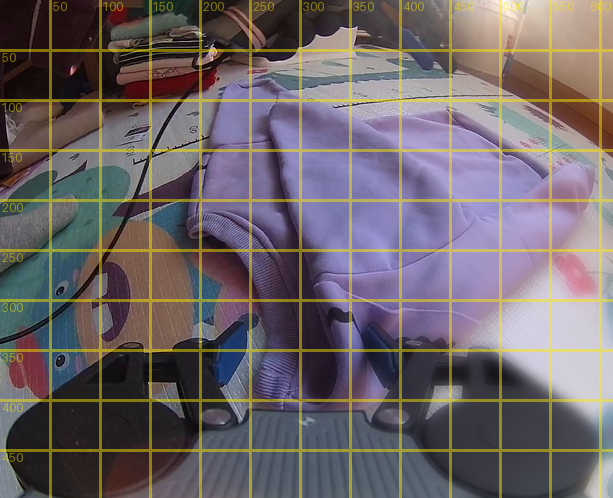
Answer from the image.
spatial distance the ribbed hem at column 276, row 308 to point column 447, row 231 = 13 centimetres
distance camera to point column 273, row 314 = 18 centimetres
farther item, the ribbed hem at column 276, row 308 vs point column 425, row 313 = The ribbed hem at column 276, row 308
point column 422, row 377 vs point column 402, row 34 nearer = Point column 422, row 377
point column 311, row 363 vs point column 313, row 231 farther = Point column 313, row 231
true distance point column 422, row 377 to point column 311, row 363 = 10 centimetres
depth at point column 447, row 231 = 20 centimetres
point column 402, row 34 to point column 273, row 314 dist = 27 centimetres
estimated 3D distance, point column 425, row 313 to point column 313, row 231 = 9 centimetres
